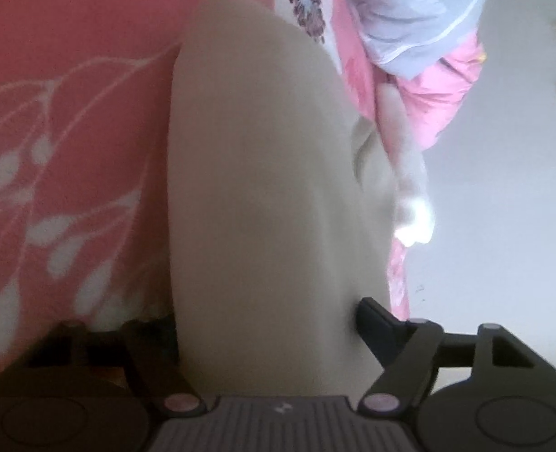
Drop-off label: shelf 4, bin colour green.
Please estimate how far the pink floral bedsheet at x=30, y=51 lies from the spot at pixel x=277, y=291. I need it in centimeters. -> 11.8
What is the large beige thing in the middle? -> A piece of fabric
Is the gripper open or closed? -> It's open
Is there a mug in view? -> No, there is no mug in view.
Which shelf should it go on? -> It should go on shelf 4.
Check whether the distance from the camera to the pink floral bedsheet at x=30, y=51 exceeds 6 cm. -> yes
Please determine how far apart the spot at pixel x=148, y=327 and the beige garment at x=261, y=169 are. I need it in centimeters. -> 6.3
